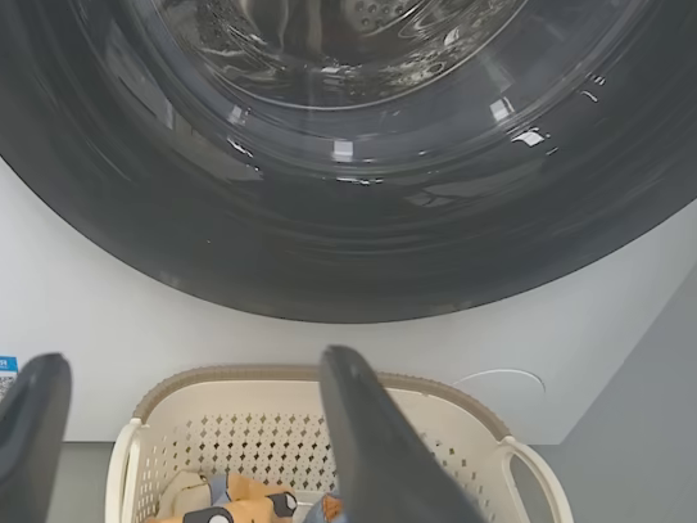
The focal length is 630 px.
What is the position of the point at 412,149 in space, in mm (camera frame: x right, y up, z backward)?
(39, 73, -433)

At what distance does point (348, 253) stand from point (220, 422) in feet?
0.69

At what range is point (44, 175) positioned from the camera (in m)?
0.32

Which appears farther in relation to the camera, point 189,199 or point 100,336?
point 100,336

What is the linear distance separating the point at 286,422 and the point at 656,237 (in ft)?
1.00

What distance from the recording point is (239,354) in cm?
50.4

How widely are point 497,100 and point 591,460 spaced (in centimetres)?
42.0

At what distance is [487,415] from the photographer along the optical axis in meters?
0.51

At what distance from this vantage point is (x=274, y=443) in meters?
0.54

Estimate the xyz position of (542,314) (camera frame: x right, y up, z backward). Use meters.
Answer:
(0.143, -0.040, -0.534)

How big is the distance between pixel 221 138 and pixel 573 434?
0.52 m

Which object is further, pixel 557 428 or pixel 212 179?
pixel 557 428

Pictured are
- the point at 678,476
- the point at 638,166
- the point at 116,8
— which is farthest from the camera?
the point at 678,476

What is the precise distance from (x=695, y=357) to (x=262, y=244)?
66.5 cm

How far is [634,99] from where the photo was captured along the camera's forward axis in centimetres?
38.3

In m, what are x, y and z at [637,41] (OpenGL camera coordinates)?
(0.148, 0.116, -0.372)

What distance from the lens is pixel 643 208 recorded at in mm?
415

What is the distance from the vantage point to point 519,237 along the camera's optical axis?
16.46 inches

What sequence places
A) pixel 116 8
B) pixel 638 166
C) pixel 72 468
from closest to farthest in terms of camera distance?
1. pixel 116 8
2. pixel 638 166
3. pixel 72 468

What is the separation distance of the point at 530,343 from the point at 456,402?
8.1 centimetres

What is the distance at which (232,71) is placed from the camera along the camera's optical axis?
375 mm

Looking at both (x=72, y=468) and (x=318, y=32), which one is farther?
(x=72, y=468)

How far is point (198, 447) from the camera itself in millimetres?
522
